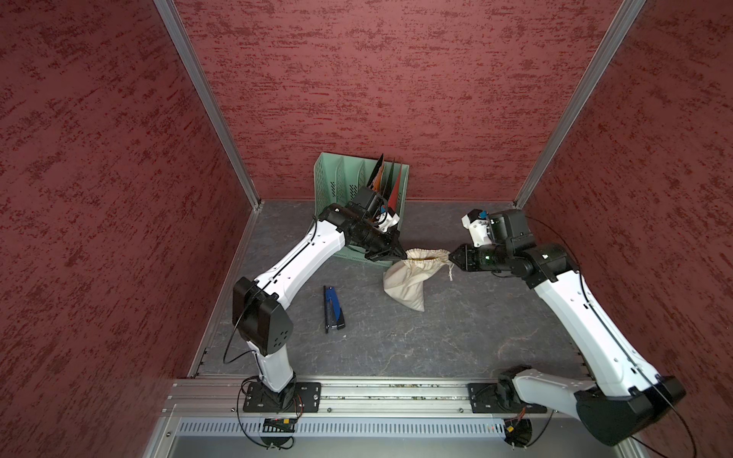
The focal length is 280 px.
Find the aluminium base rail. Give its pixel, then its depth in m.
(416, 398), 0.768 m
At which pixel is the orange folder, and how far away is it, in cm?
(376, 183), 85.0 cm
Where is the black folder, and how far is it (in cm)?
(369, 185), 84.9 cm
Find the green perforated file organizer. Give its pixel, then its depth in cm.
(330, 182), 110.7 cm
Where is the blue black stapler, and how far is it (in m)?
(333, 315), 0.883 m
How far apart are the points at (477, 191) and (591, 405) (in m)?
0.92
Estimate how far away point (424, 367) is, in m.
0.81
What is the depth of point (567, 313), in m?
0.45
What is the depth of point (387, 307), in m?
0.93
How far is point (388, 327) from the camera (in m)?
0.88
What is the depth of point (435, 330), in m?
0.88
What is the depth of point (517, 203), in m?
1.25
